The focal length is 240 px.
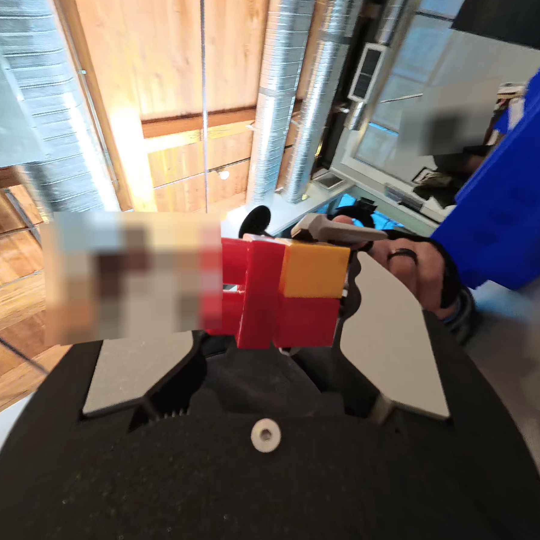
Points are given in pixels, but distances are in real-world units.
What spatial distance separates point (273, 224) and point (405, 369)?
379.5 cm

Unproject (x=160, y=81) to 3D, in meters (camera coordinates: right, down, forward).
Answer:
(-1.044, -1.813, 2.314)

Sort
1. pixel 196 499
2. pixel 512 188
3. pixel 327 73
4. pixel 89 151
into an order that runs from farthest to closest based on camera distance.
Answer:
pixel 327 73 → pixel 89 151 → pixel 512 188 → pixel 196 499

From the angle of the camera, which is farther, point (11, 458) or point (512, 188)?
point (512, 188)

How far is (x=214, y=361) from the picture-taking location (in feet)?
1.529

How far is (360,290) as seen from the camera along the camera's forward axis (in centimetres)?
9.5

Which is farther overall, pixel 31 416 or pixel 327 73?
pixel 327 73

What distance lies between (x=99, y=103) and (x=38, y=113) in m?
0.588

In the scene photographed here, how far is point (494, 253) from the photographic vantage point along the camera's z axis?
255 millimetres

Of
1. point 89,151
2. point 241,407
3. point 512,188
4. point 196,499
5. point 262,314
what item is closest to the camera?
point 196,499

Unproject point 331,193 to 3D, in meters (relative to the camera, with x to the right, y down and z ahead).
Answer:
(1.200, -1.484, 4.701)

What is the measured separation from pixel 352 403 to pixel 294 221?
400.7 cm

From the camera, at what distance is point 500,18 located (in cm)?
241.3

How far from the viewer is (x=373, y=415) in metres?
0.065

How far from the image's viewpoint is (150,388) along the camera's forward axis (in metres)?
0.061

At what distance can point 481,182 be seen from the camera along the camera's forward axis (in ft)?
0.759

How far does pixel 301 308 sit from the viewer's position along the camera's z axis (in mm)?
144

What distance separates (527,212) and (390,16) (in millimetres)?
4763

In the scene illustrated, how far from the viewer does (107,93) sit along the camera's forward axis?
5.341ft

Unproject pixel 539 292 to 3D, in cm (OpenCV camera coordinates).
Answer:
(25.3, 2.1, 22.9)

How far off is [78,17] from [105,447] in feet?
7.273

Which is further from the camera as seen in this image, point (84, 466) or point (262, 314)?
point (262, 314)

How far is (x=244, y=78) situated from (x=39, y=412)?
3.763 m
